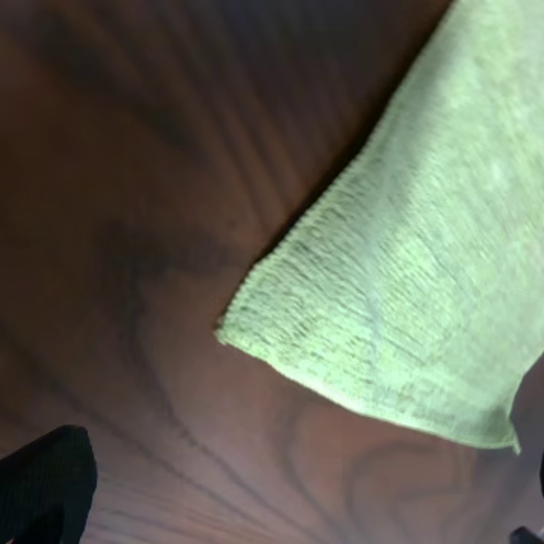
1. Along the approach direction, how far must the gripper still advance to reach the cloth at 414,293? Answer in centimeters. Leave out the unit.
13.7
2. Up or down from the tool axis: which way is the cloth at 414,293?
down
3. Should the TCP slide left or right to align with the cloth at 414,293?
right
